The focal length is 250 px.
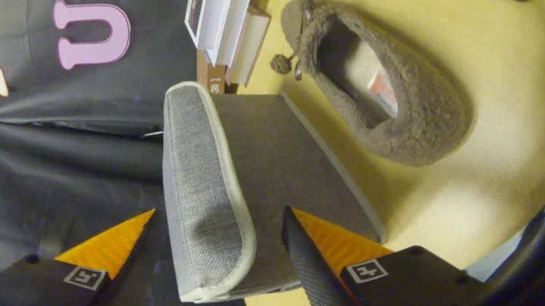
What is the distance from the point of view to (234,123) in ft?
0.833

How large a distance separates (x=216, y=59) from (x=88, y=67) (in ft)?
2.266

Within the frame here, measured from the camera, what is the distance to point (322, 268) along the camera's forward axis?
9.2 centimetres

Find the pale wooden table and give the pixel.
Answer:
(497,63)

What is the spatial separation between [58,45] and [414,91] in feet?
3.583

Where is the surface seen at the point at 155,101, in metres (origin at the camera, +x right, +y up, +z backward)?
(-0.495, 0.245, -0.943)

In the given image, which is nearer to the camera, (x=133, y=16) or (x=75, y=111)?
(x=133, y=16)

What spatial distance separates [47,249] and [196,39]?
2.926 ft

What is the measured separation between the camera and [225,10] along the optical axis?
1.227 ft

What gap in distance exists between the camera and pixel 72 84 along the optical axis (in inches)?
29.16

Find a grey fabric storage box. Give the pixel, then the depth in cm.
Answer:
(309, 169), 23.7 cm

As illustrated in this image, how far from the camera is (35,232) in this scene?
1.683 feet

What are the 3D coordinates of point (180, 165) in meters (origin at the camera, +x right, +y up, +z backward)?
(-0.067, -0.012, -0.175)

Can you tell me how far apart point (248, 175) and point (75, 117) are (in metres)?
1.082

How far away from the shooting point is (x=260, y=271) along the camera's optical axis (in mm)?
145

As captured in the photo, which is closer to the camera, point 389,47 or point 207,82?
point 389,47

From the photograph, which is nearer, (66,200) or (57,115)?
(66,200)

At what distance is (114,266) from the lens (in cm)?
8.0

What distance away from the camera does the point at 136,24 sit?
675mm
